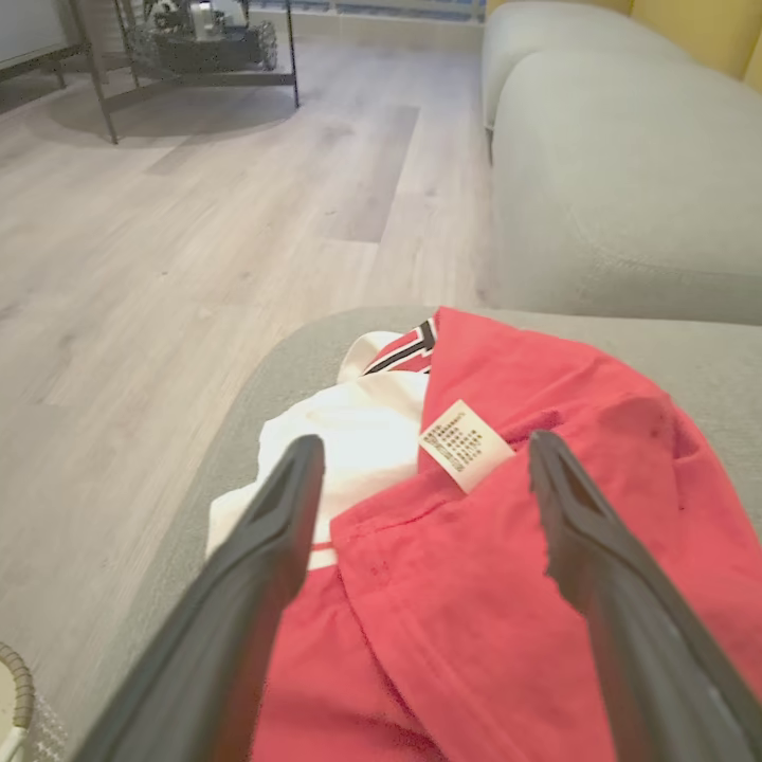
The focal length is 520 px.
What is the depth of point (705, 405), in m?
0.298
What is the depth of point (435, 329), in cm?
28.0
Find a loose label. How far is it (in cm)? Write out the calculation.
Pixel: (463, 446)
Endpoints: (438, 417), (490, 471)
Size in the image = √((490 − 438)² + (471 − 417)²) = 75 px
Actual size ≈ 3.0 cm
Distance = focal length × actual size / size in the image = 520 × 3.0 / 75 = 20.8 cm
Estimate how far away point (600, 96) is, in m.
0.887
